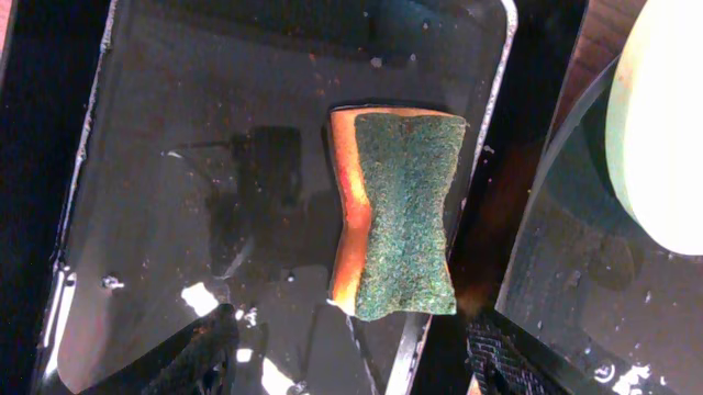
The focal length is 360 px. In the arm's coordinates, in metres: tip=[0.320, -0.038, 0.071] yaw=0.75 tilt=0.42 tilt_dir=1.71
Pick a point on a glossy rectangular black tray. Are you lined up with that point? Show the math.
Glossy rectangular black tray: pixel (221, 110)
Going straight down, the gripper lands at: (310, 250)
Offset right in the image: about -0.039 m
Offset up in the image: about 0.064 m
Image right, in the arm's axes = (cos(yaw), sin(yaw)) = (cos(0.75), sin(0.75)) = (0.732, 0.682)
Image up, in the arm's axes = (-sin(yaw), cos(yaw)) = (-0.682, 0.732)
Move = offset right * image right + offset up * image up = -0.039 * (0.732, 0.682) + 0.064 * (-0.682, 0.732) = (-0.072, 0.020) m
New position = tip + move = (0.320, -0.038) + (-0.072, 0.020) = (0.248, -0.018) m
Distance to move = sqrt((-0.072)^2 + 0.020^2) = 0.075 m
Lined up (within 0.02 m)? 0.075 >= 0.02, so no
